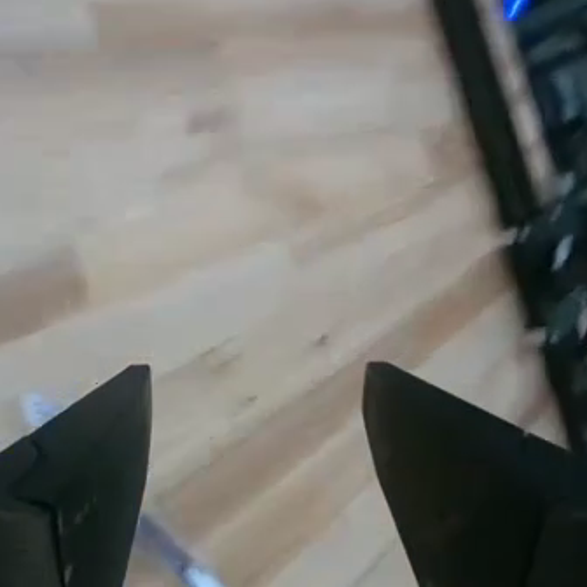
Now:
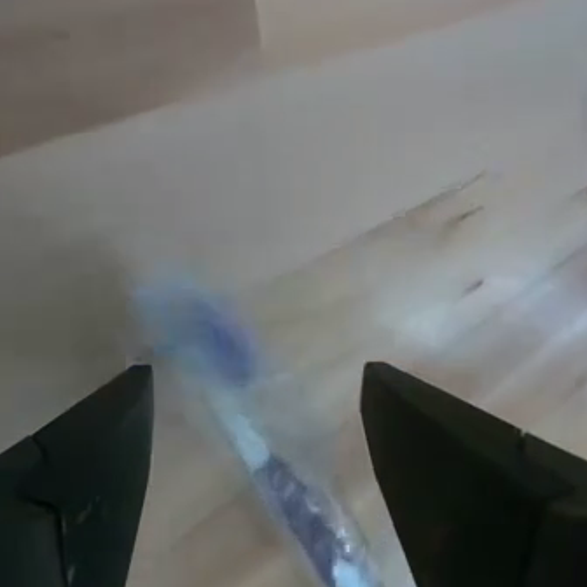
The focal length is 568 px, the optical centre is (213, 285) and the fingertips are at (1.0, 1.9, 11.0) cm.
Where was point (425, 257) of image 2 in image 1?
[207, 386]
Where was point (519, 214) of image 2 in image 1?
[268, 358]
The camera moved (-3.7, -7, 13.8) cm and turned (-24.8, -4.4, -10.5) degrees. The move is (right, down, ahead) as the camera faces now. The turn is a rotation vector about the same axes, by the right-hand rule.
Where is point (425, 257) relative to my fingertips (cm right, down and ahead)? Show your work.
Match in image 1: (207, 386)
Lens distortion: small
Corrected for the turn = (207, 386) rotated by (24.8, 4.4, 10.5) degrees = (256, 138)
Parallax in x = 256 - 425 = -169 px
Pixels from centre = 256 - 213 = 43 px
Depth = (focal length · move right - pixels from centre · move ahead) / parallax = (568 · (-3.7) - 43 · 13.8) / (-169) = (-2101.6 - 593.4) / (-169) = -2695 / (-169) = 15.9 cm
Right of the camera = (x - centre x) · depth / focal length = (425 - 213) · 15.9 / 568 = 5.9 cm
Down from the camera = (y - centre y) · depth / focal length = (257 - 285) · 15.9 / 568 = -0.8 cm
From the fingertips = (right, down, depth) - fingertips = (5.9, -0.8, 15.9) - (1.0, 1.9, 11.0) = (4.9, -2.7, 4.9) cm
Between the fingers? no
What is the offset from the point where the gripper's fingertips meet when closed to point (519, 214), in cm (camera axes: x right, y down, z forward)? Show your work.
Match in image 1: (268, 358)
Lens distortion: small
Corrected for the turn = (268, 358) rotated by (24.8, 4.4, 10.5) degrees = (324, 121)
Parallax in x = 324 - 519 = -195 px
Pixels from centre = 324 - 213 = 111 px
Depth = (focal length · move right - pixels from centre · move ahead) / parallax = (568 · (-3.7) - 111 · 13.8) / (-195) = (-2101.6 - 1531.8) / (-195) = -3633.4 / (-195) = 18.6 cm
Right of the camera = (x - centre x) · depth / focal length = (519 - 213) · 18.6 / 568 = 10.0 cm
Down from the camera = (y - centre y) · depth / focal length = (214 - 285) · 18.6 / 568 = -2.3 cm
From the fingertips = (right, down, depth) - fingertips = (10.0, -2.3, 18.6) - (1.0, 1.9, 11.0) = (9.0, -4.2, 7.6) cm
Between the fingers? no
